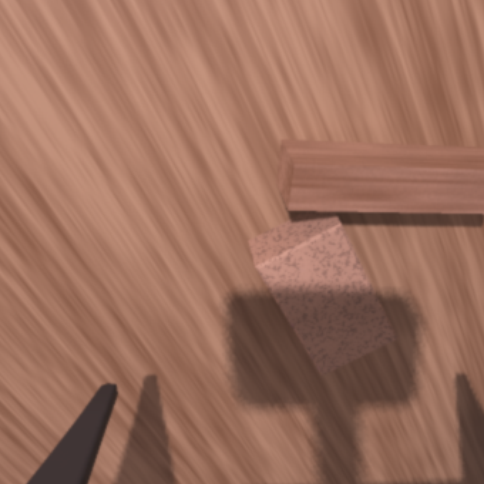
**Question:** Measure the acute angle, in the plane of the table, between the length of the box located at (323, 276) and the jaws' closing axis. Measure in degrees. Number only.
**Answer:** 64

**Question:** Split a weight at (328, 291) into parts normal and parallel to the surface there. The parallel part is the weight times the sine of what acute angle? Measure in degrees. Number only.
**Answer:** 0

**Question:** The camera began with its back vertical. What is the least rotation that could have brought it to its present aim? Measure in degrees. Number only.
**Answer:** 58

